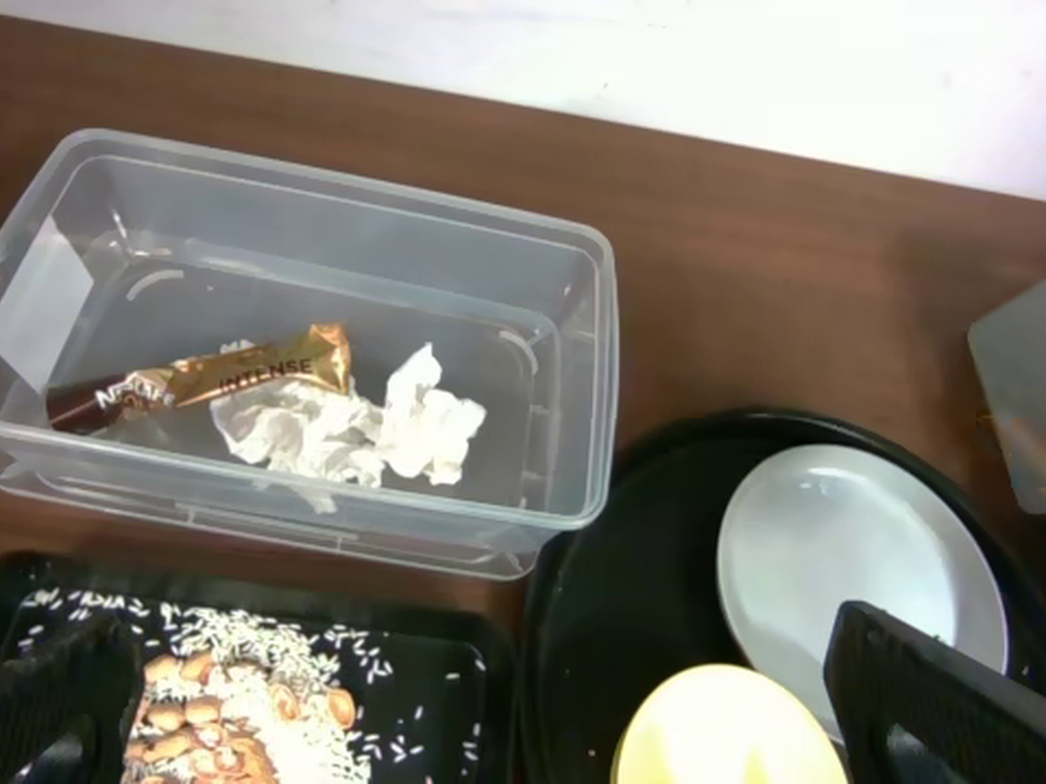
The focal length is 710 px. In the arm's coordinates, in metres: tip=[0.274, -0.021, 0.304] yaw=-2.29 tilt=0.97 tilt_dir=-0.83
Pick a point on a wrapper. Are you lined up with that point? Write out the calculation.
Wrapper: pixel (205, 382)
Going straight down, the gripper lands at: (386, 747)
Offset right in the image ≈ -0.120 m
Offset up in the image ≈ 0.185 m
Image right, in the arm's axes = (cos(yaw), sin(yaw)) = (cos(-2.29), sin(-2.29)) = (-0.659, -0.752)
Image up, in the arm's axes = (-sin(yaw), cos(yaw)) = (0.752, -0.659)
Move = offset right * image right + offset up * image up = -0.120 * (-0.659, -0.752) + 0.185 * (0.752, -0.659) = (0.218, -0.032) m
New position = tip + move = (0.274, -0.021) + (0.218, -0.032) = (0.492, -0.053) m
Length of the move = sqrt(0.218^2 + (-0.032)^2) = 0.220 m
Lined up (within 0.02 m)? 0.220 >= 0.02, so no
